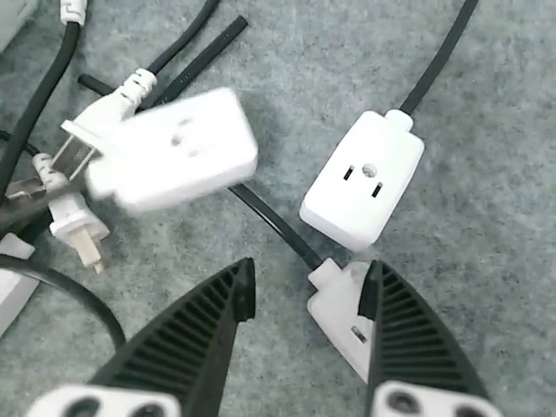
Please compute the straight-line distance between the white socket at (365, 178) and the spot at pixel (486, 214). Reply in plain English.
approx 6.1 centimetres
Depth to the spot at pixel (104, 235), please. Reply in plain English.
Looks like 15.8 centimetres.
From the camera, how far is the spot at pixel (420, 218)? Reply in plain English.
16.5 centimetres from the camera.
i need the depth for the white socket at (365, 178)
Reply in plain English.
Close to 14.4 centimetres.
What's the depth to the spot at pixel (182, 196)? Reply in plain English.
14.4 centimetres, roughly.
